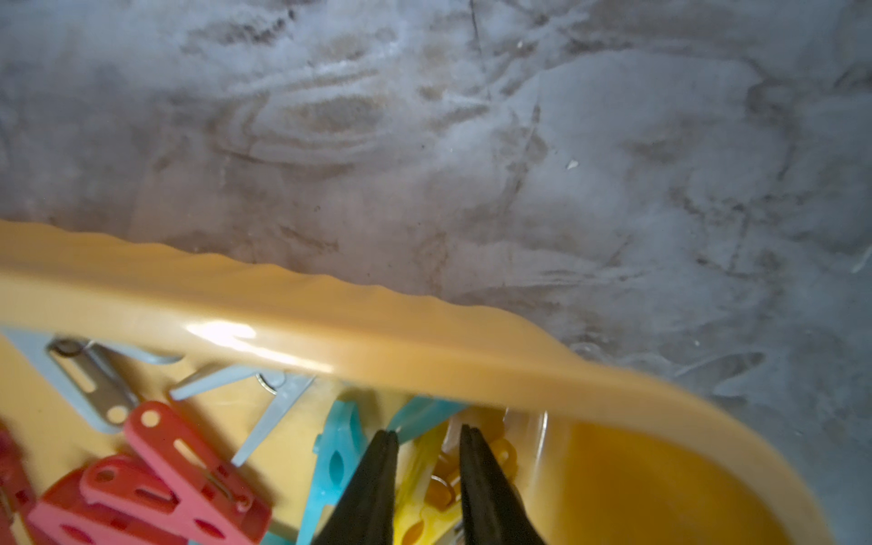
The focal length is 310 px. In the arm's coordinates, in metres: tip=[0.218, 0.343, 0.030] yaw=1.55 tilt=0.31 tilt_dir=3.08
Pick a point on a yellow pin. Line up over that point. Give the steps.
Yellow pin: pixel (419, 475)
Where the gripper would land: (431, 435)
Offset right in the picture: about -0.004 m
Offset up in the picture: about -0.012 m
Picture right, in the arm's axes = (cos(yaw), sin(yaw)) = (cos(1.55), sin(1.55)) = (0.021, 1.000)
Picture up, in the arm's axes = (-sin(yaw), cos(yaw)) = (-1.000, 0.021)
Move = offset right * picture right + offset up * picture up = -0.004 * (0.021, 1.000) + (-0.012) * (-1.000, 0.021) = (0.012, -0.004) m
Target = tip + move = (0.218, 0.343) + (0.012, -0.004) = (0.230, 0.339) m
Length of the move = sqrt(0.012^2 + (-0.004)^2) = 0.013 m
Lined up before moving (within 0.02 m)? 0.013 < 0.02, so yes
